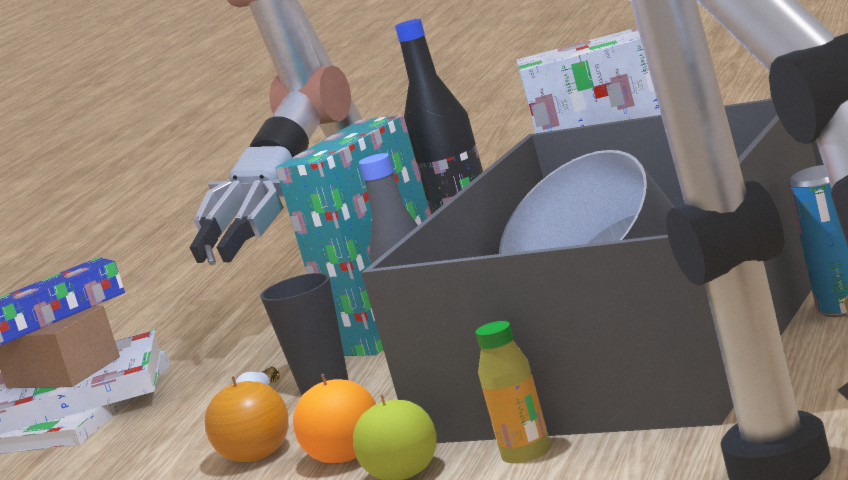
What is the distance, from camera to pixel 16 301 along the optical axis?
2.062 m

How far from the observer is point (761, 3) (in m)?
1.317

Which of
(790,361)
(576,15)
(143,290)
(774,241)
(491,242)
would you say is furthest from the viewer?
(576,15)

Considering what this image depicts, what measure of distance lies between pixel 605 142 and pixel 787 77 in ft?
2.385

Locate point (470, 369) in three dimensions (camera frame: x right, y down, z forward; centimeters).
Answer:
(4.1, 11.4, 171.1)

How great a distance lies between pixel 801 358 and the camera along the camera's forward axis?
67.65 inches

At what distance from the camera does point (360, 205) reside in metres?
2.030

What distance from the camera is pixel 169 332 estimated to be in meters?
2.325

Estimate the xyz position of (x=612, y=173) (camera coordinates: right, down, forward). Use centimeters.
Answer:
(18.8, -6.6, 192.9)

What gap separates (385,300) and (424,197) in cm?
41.1

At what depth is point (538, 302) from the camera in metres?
1.657

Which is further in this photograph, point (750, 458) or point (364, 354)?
point (364, 354)

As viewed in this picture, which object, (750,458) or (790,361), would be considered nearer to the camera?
(750,458)

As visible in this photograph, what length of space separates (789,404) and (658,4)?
1.064 ft

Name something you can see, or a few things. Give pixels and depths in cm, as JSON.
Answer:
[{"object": "cup", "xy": [307, 328], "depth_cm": 192.9}, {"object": "can", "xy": [821, 239], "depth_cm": 176.5}]

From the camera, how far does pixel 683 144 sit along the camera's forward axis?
1426 mm

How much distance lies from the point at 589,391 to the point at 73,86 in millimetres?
2977

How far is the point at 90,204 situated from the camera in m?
3.152
